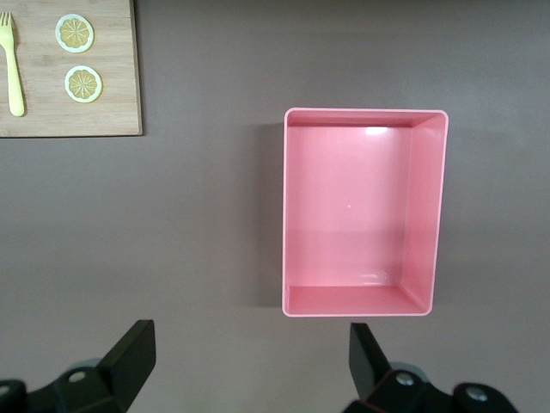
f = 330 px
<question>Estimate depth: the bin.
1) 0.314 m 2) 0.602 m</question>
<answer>2</answer>
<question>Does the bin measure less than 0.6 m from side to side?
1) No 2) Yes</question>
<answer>2</answer>
